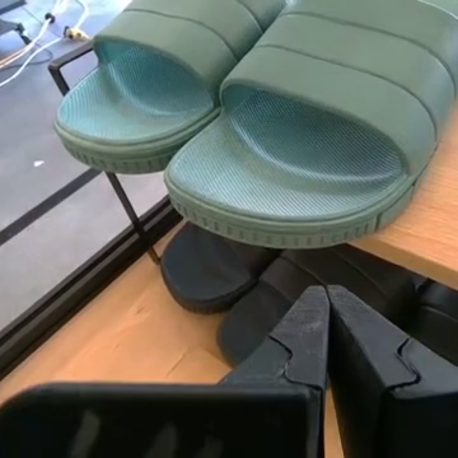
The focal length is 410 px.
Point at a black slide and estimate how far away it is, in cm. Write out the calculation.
Pixel: (213, 266)
Opposite edges: (162, 259), (251, 286)
Apparent span = sqrt((251 - 162)^2 + (286 - 259)^2) = 93 px
True span ≈ 7.8 cm
Distance = focal length * true span / apparent span = 410 * 7.8 / 93 = 34.4 cm
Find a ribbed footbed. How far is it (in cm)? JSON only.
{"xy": [139, 99], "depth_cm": 21.3}
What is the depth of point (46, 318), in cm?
31.8
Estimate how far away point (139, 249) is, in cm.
36.9
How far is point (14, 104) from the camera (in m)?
2.02
